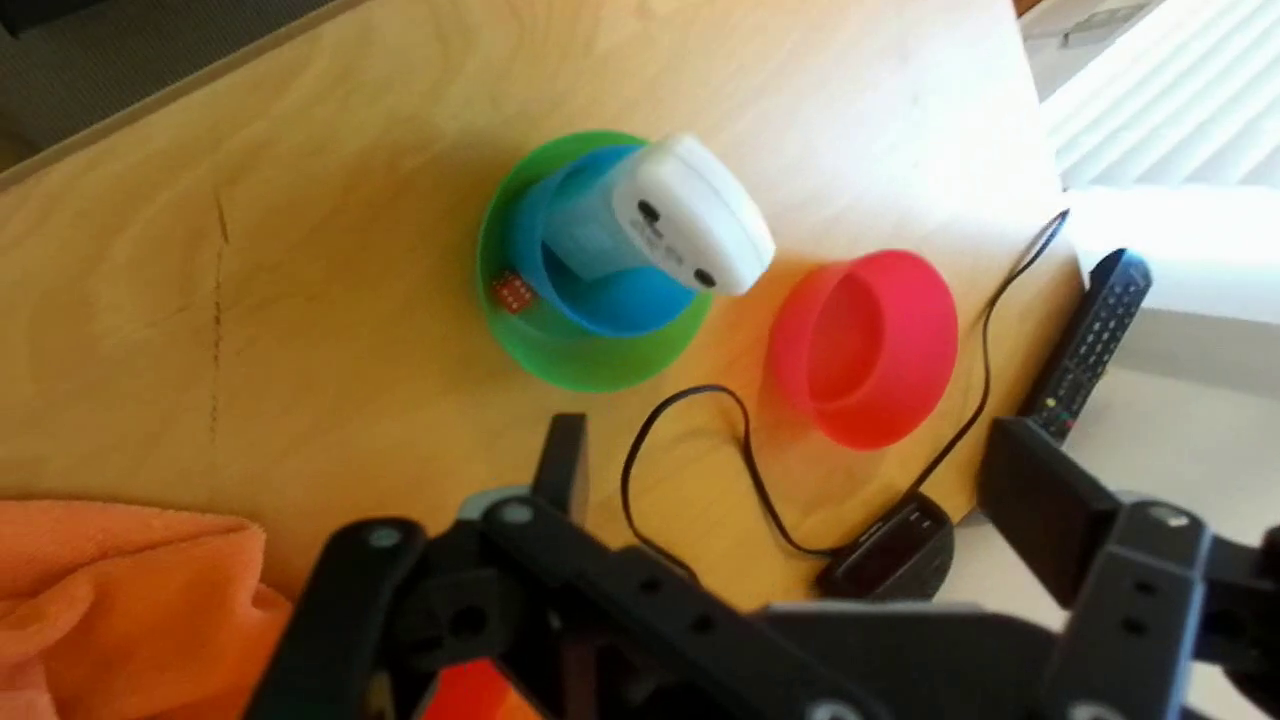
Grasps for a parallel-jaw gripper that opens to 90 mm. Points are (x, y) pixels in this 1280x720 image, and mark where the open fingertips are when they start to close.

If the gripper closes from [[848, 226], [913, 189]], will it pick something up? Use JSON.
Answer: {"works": false, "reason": "finger_hits_object"}

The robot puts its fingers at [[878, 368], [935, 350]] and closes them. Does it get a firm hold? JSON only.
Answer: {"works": true}

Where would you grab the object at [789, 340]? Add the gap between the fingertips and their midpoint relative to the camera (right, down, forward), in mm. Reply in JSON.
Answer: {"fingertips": [[806, 231], [824, 308]], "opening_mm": 49, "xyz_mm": [101, -54, 431]}

